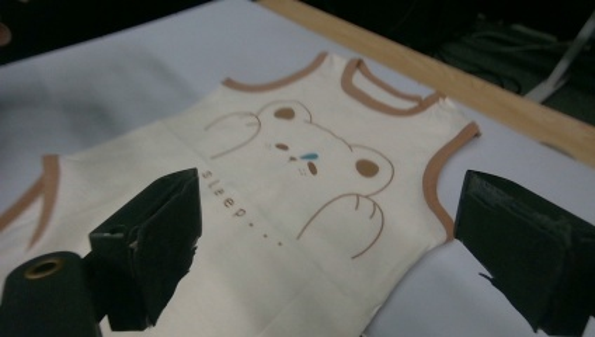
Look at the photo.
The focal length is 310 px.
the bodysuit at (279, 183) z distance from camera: 26.5 cm.
